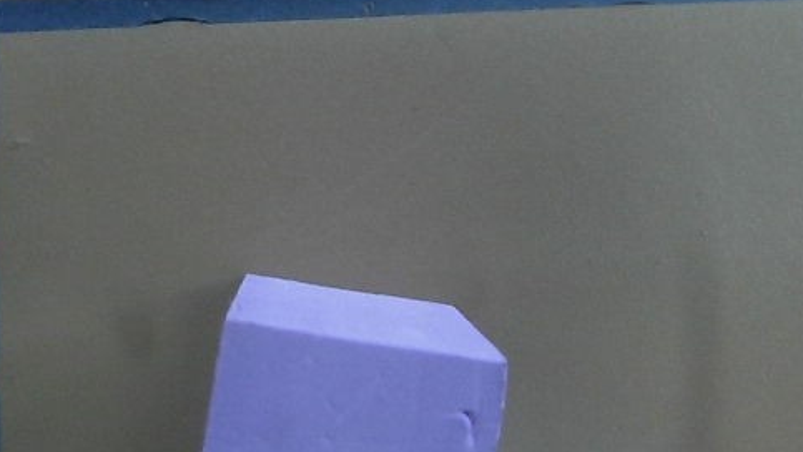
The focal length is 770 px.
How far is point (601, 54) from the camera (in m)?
0.223
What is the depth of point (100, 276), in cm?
22.1
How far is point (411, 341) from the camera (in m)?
0.165
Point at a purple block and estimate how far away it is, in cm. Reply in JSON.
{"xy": [349, 426], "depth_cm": 15.7}
